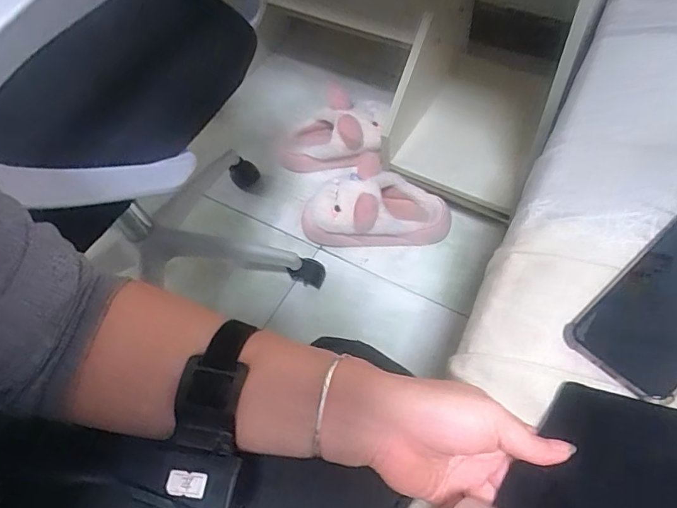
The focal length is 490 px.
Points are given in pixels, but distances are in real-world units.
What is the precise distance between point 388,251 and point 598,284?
22.75 inches

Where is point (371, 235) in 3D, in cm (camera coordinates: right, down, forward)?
(6.1, -3.4, 89.5)

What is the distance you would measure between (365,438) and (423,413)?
3.7 centimetres

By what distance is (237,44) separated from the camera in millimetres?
631

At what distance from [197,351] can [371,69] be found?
3.049ft

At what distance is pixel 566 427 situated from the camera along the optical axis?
0.31 m

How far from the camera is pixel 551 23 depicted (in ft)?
3.40

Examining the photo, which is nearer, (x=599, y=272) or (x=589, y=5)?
(x=599, y=272)

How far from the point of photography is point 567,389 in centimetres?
32.3

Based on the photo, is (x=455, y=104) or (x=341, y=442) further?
(x=455, y=104)

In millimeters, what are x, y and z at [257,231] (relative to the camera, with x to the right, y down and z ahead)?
(-166, -46, 1010)

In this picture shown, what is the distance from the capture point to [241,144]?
3.610 feet

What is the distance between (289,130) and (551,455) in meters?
0.97

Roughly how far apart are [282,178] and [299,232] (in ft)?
0.50

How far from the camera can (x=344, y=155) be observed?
3.244 feet

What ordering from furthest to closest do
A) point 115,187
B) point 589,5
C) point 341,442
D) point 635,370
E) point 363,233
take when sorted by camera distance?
point 363,233 → point 589,5 → point 115,187 → point 635,370 → point 341,442

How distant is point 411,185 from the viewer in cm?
91.5

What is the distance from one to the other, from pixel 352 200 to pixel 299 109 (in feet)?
1.29

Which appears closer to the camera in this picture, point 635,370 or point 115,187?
point 635,370

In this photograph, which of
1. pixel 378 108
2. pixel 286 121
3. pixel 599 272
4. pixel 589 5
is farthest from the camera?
pixel 286 121

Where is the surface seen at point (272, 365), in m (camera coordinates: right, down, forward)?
(-0.040, 0.068, 0.295)

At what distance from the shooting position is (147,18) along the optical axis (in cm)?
68.8

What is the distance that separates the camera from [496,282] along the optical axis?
1.336 ft
